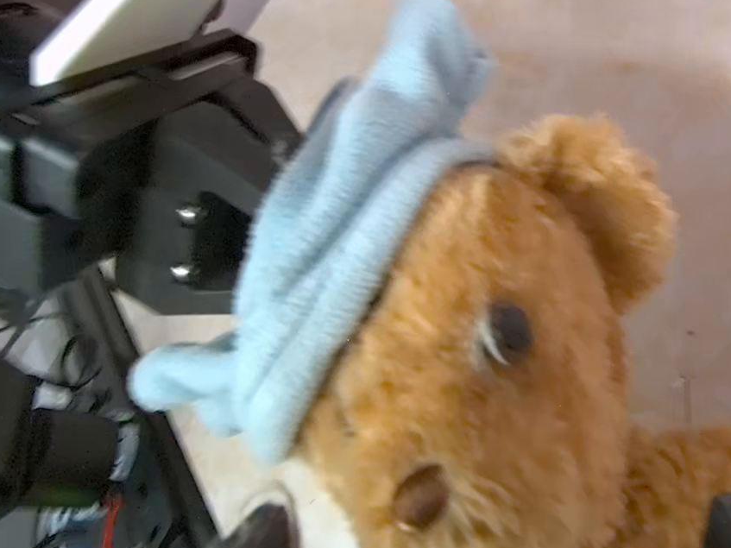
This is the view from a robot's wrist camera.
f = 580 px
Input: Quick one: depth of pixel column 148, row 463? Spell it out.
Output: Forty-eight centimetres.
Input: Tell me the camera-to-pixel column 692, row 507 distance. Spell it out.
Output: Fifteen centimetres.
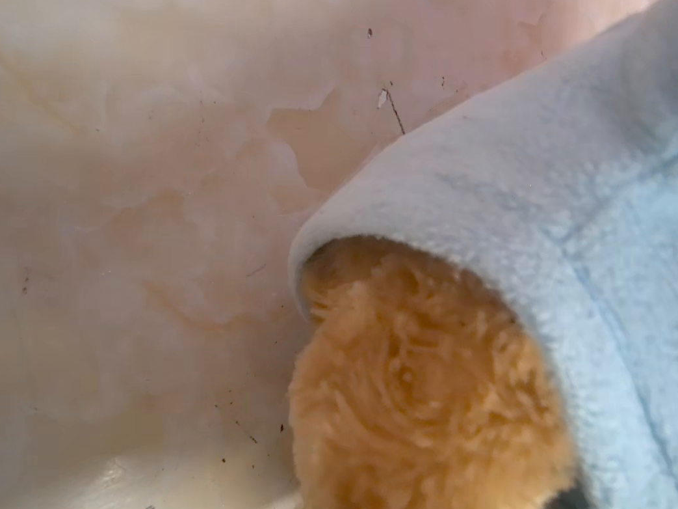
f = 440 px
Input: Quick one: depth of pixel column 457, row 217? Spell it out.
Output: Seven centimetres.
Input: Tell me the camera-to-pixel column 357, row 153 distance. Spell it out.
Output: Sixteen centimetres.
